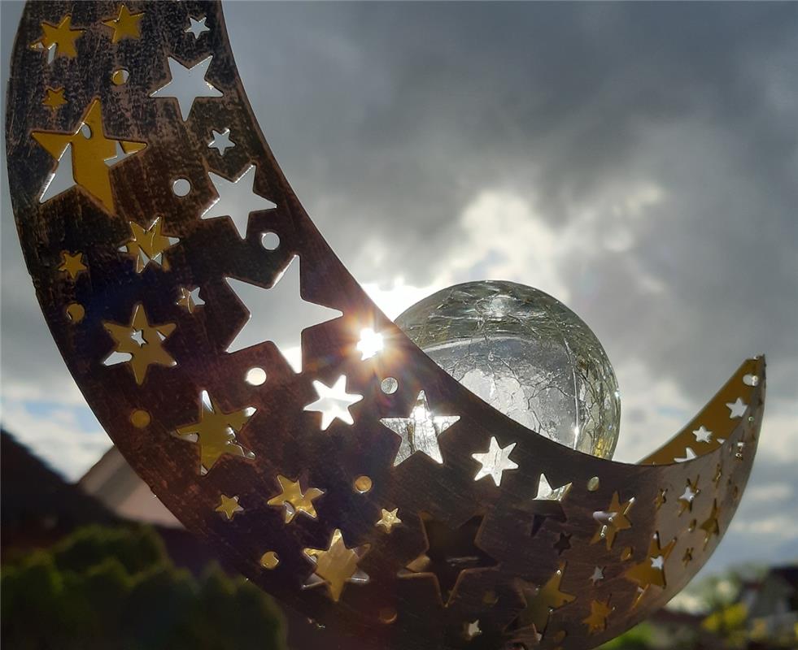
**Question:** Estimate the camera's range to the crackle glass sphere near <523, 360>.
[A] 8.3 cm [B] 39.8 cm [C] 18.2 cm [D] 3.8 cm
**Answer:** B

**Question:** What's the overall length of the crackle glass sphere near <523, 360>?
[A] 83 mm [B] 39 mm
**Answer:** A

